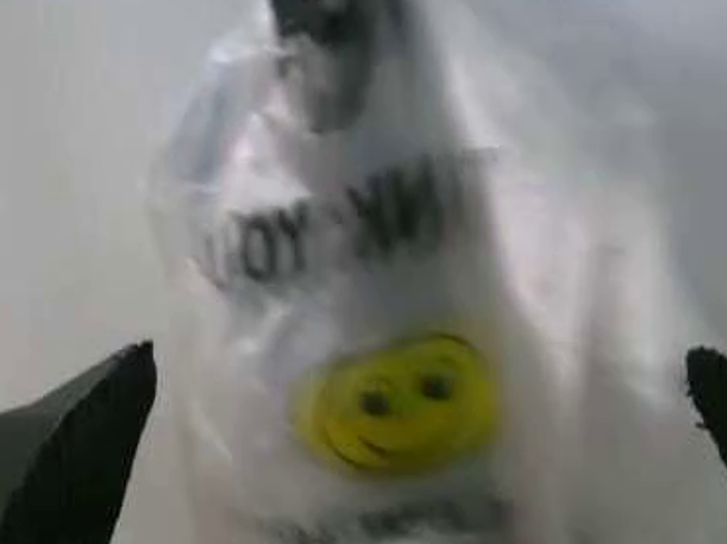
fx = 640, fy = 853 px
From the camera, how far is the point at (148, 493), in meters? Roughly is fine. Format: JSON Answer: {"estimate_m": 0.51}
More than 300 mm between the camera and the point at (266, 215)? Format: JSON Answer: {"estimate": true}
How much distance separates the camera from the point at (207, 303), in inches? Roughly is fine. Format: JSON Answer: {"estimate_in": 16}
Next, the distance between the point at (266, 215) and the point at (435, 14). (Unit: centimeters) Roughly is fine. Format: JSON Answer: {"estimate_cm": 13}
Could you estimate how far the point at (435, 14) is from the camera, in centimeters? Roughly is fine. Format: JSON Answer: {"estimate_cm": 31}
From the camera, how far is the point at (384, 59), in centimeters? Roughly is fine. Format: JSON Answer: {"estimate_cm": 34}
